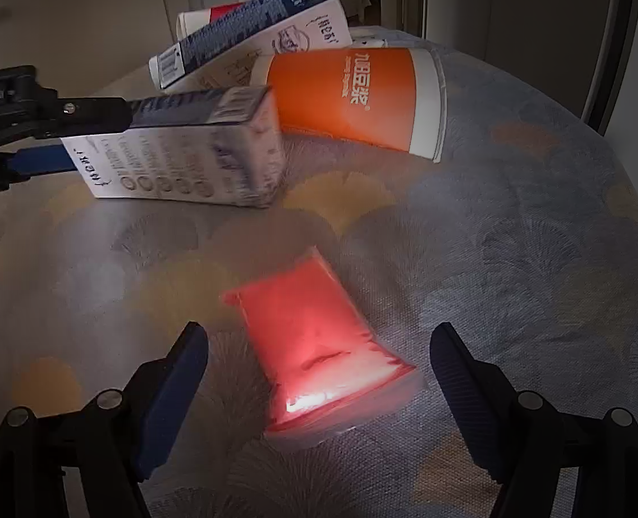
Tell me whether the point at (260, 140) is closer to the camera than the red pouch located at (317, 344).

No

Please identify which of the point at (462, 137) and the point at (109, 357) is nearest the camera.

point at (109, 357)

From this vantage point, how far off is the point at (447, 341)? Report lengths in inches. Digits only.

3.9

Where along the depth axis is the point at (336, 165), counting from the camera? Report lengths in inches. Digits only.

7.9

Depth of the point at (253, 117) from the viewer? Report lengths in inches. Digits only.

5.9

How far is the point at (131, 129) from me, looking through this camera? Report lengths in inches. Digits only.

6.2

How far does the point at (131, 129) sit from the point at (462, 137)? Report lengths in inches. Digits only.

7.9

